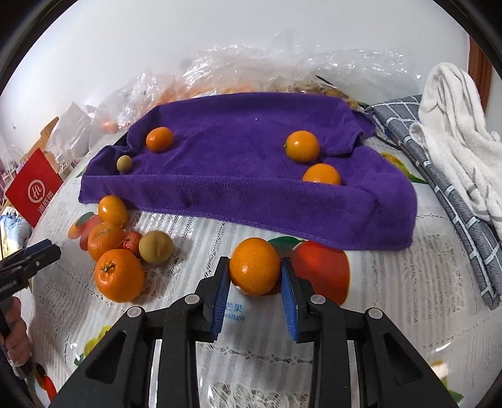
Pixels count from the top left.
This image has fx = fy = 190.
The distance from the camera to the purple towel is 19.6 cm.
The distance from the camera to the grey checked cloth is 19.7 cm.
The distance from the camera to the small orange fruit at (255, 262) is 10.1 cm.
Side to side, the width of the small orange fruit at (255, 262) is about 3.0 cm.
